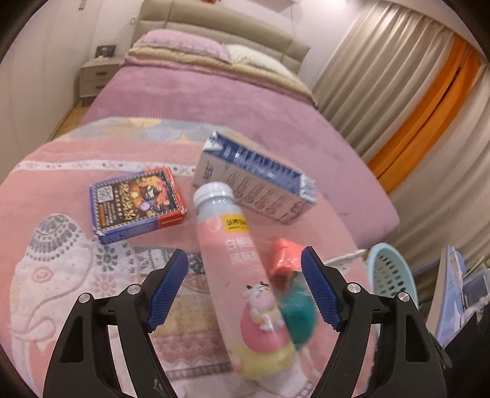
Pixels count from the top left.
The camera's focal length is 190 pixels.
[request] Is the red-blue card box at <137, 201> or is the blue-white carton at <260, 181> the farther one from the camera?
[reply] The blue-white carton
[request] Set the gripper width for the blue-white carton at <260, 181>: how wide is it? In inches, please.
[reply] 2.5in
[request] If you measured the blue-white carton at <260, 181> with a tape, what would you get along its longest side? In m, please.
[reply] 0.129m
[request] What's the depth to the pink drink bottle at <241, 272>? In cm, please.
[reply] 12.9cm
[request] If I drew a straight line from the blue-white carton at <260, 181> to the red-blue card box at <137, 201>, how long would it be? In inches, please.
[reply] 4.8in
